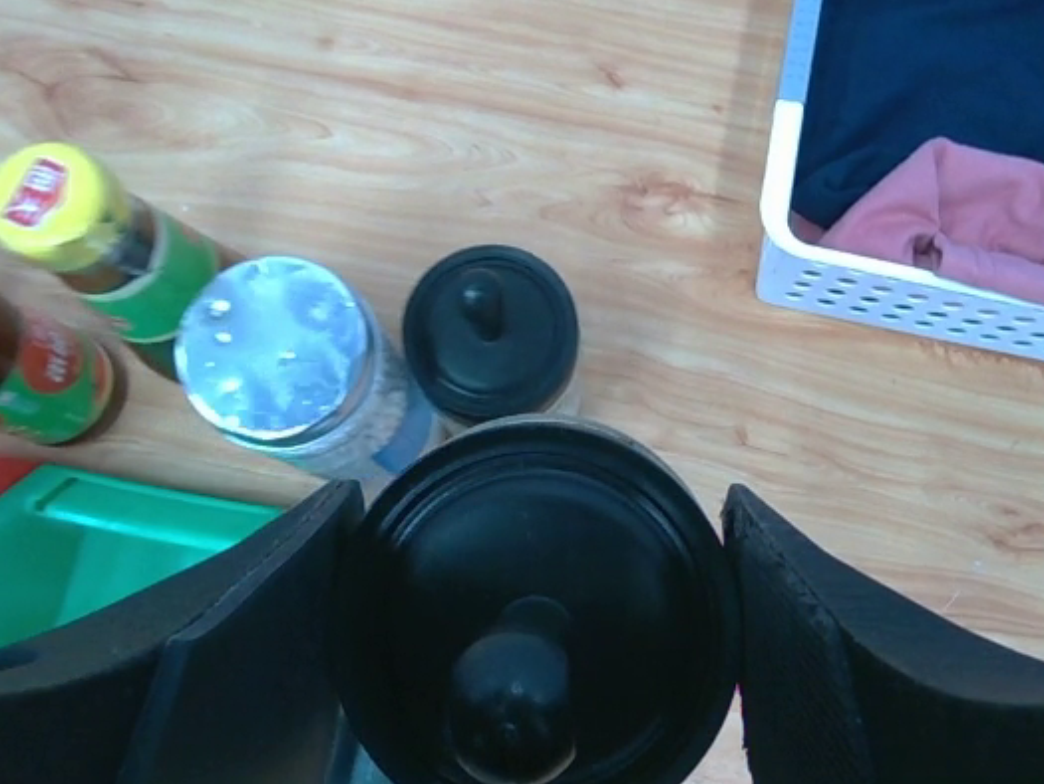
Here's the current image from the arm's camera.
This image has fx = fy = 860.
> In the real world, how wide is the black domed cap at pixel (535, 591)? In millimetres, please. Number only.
60
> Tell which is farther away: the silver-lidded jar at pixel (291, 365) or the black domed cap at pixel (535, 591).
silver-lidded jar
